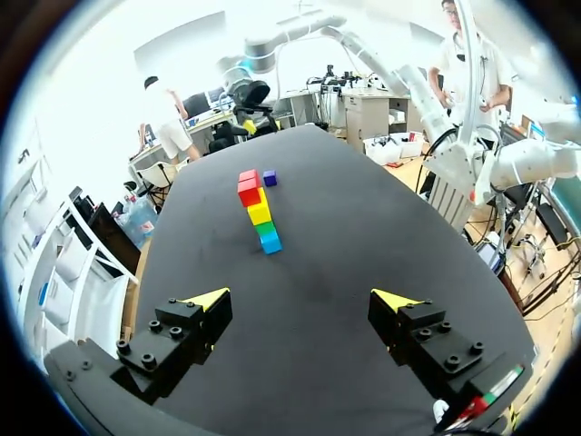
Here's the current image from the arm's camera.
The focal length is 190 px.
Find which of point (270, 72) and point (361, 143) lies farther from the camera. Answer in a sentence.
Point (361, 143), it's more distant.
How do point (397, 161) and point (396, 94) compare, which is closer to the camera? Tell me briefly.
Point (396, 94), it seems.
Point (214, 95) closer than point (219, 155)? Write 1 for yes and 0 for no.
0
